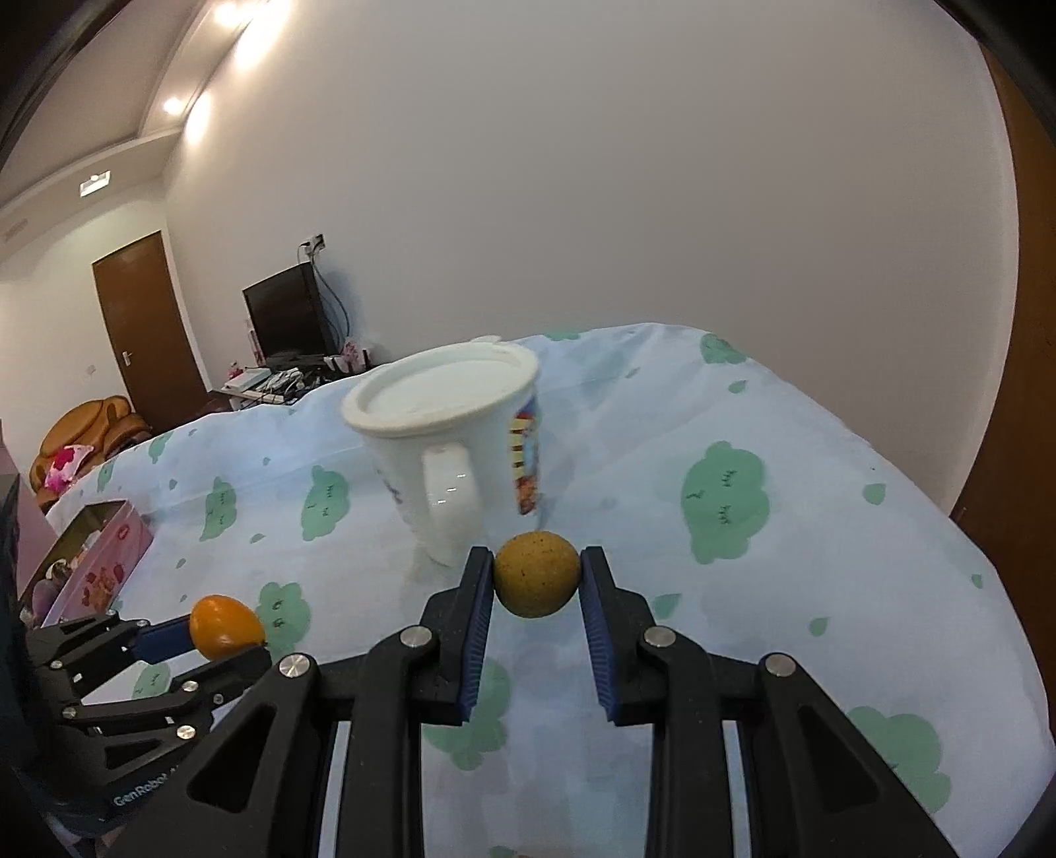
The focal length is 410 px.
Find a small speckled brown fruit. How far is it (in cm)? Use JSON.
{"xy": [536, 574], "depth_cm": 10.9}
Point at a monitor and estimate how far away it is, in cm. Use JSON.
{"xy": [286, 317], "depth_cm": 162.5}
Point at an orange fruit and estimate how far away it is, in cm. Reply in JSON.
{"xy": [224, 626], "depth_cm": 13.1}
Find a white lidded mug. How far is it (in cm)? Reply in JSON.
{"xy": [456, 449], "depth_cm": 16.5}
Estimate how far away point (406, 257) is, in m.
1.314
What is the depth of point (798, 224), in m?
0.731
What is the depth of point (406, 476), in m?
0.180
